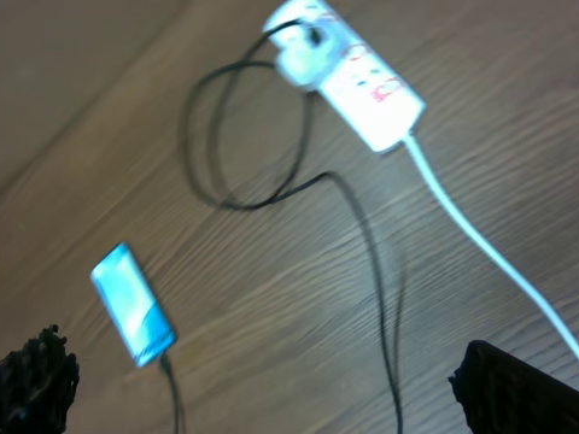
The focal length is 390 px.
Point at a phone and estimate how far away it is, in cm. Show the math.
Location: (144, 326)
Endpoints: (106, 257), (158, 354)
Size in the image = √((158 − 106)² + (354 − 257)²) = 110 px
True size ≈ 15.6 cm
Distance from the camera = focal length × true size / size in the image = 390 × 15.6 / 110 = 55.3 cm
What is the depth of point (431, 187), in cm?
40.0
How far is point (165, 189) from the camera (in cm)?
53.4
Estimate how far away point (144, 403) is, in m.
0.535
